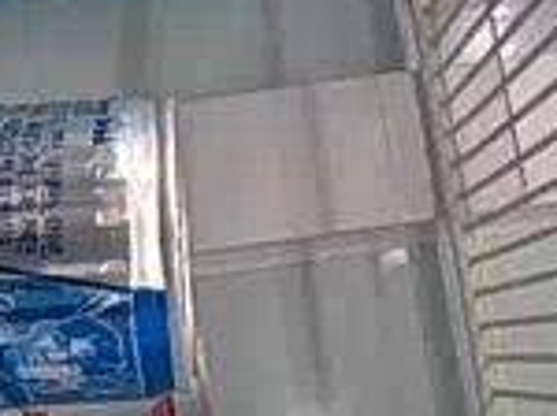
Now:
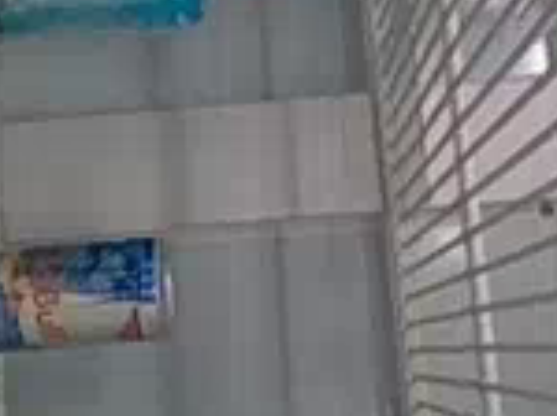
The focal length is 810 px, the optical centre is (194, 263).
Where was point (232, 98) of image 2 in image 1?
[237, 88]
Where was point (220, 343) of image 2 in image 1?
[246, 399]
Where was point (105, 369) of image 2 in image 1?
out of view
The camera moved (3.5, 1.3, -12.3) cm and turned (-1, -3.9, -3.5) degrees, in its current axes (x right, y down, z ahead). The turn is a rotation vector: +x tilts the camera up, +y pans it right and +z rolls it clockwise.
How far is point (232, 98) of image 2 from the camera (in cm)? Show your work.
Same point in image 1: (237, 88)
Lens distortion: small
Without the rotation = (237, 88) rotated by (1, 3.9, 3.5) degrees = (304, 77)
Parallax in x = 304 - 232 = 72 px
Pixels from centre = 304 - 194 = 110 px
Depth = (focal length * move right - pixels from centre * move ahead) / parallax = (810 * 3.5 - 110 * (-12.3)) / 72 = (2835 - (-1353)) / 72 = 4188 / 72 = 58.2 cm
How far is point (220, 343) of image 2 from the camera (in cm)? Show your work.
Same point in image 1: (246, 399)
Lens distortion: small
Without the rotation = (246, 399) rotated by (1, 3.9, 3.5) degrees = (293, 390)
Parallax in x = 293 - 220 = 73 px
Pixels from centre = 293 - 194 = 99 px
Depth = (focal length * move right - pixels from centre * move ahead) / parallax = (810 * 3.5 - 99 * (-12.3)) / 73 = (2835 - (-1217.7)) / 73 = 4052.7 / 73 = 55.5 cm
